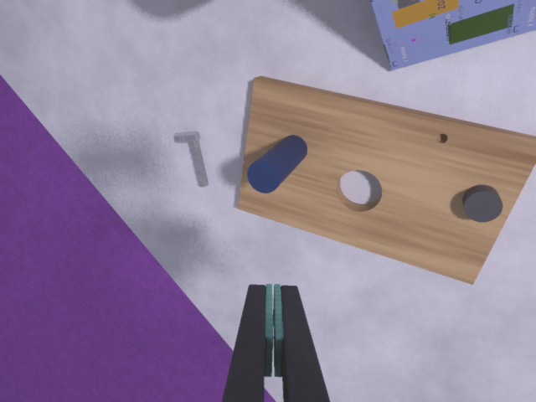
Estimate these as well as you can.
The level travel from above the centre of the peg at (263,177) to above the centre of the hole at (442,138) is 0.096 m.
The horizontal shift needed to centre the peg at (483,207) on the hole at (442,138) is 0.047 m.
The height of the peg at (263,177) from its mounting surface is 0.060 m.
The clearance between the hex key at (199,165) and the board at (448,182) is 0.033 m.
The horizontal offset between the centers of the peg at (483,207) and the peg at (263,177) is 0.125 m.
